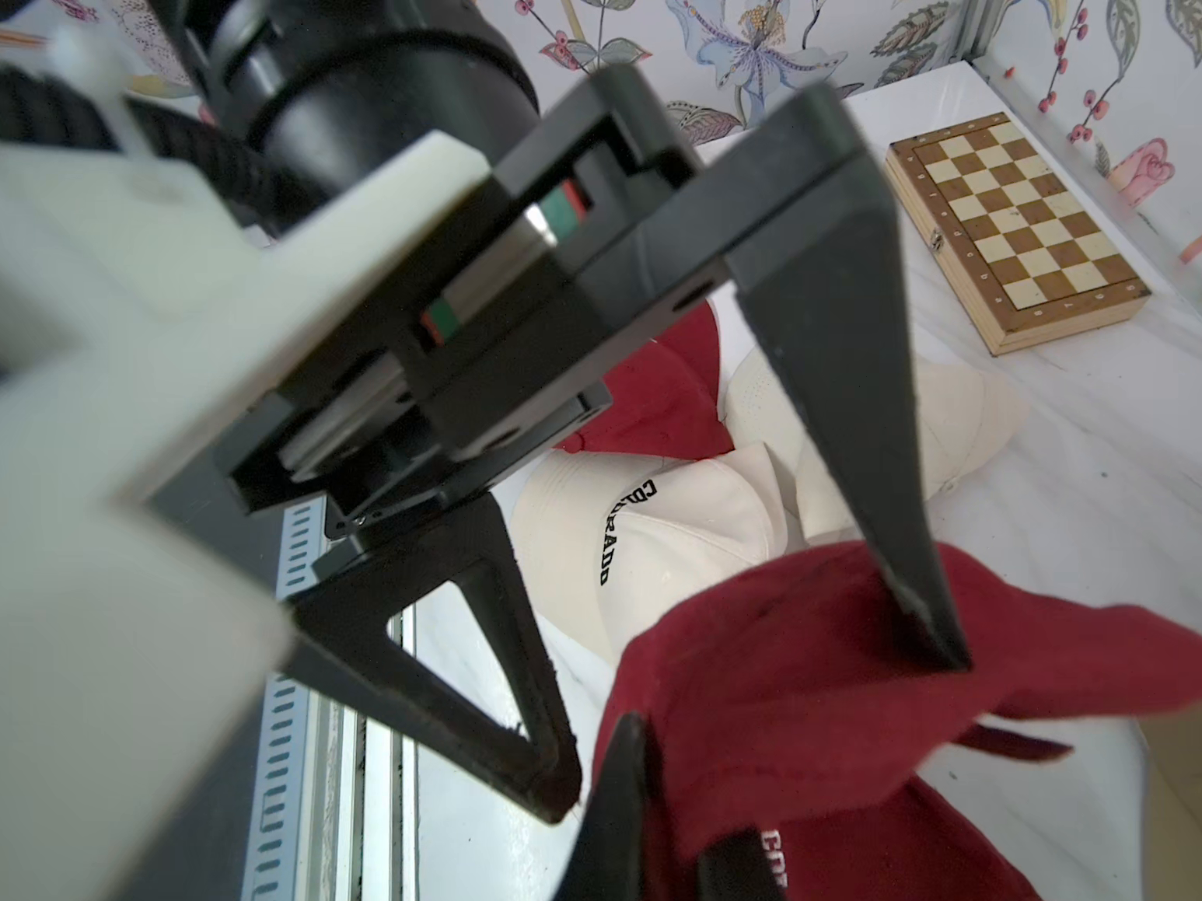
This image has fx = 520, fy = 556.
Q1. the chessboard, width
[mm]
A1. 130 mm

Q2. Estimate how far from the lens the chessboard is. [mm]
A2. 440 mm

